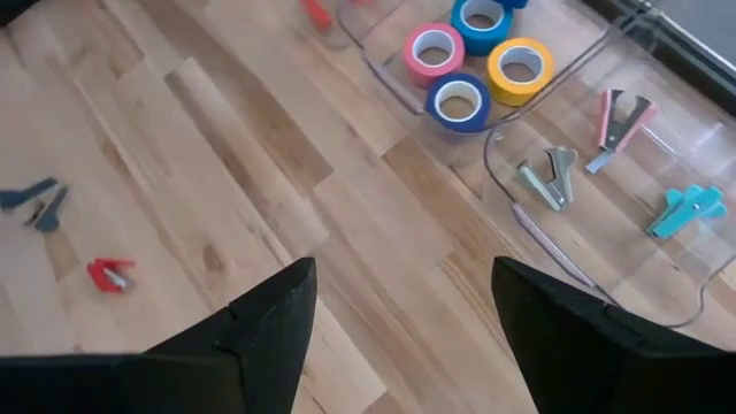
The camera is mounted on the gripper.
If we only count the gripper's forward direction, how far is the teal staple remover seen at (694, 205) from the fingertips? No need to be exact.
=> Roughly 19 cm.
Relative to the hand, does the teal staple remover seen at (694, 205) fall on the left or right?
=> Right.
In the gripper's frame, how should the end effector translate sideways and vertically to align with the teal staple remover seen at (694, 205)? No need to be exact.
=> Right by 25 cm, down by 5 cm.
